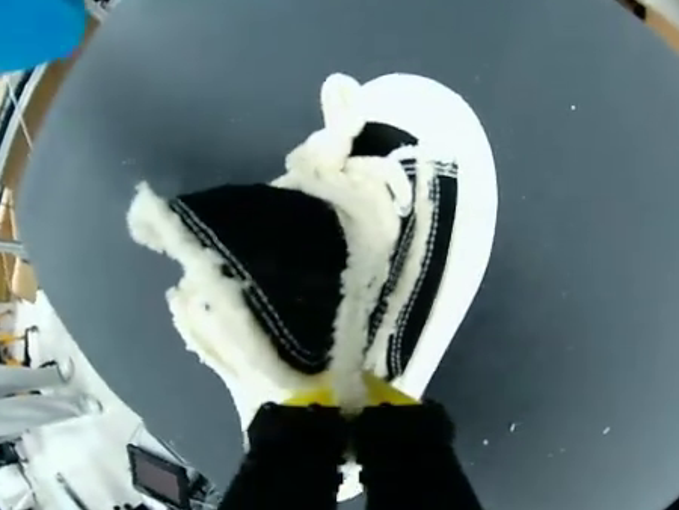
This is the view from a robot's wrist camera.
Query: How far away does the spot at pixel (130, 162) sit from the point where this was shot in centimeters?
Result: Around 26.6 cm.
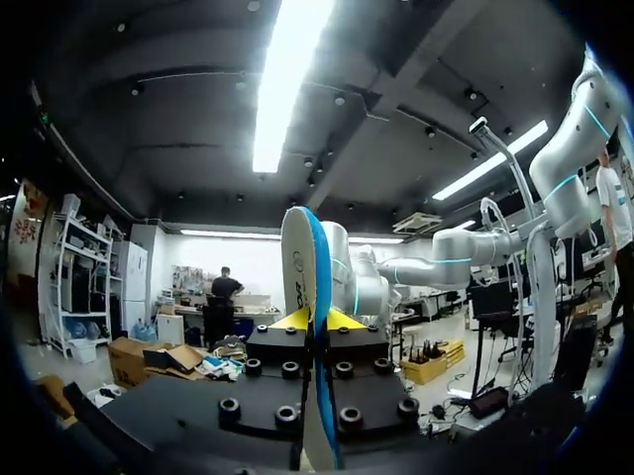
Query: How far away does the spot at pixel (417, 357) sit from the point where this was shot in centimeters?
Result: Around 184.0 cm.
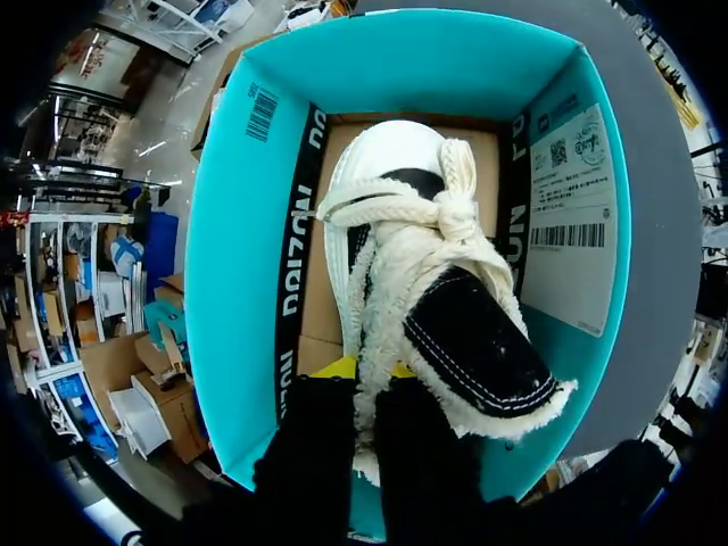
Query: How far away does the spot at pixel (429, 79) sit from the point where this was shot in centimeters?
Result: Around 13.2 cm.
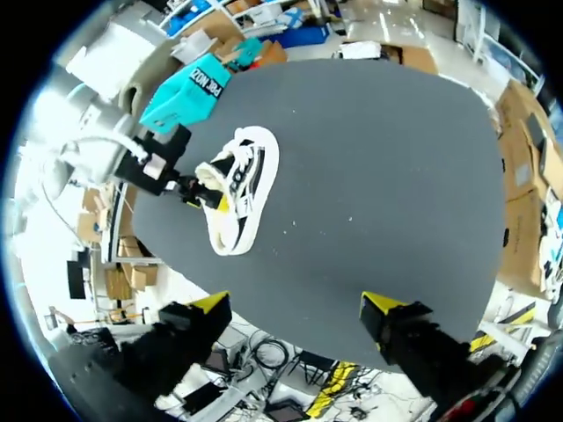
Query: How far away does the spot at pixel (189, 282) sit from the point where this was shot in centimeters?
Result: Around 138.8 cm.
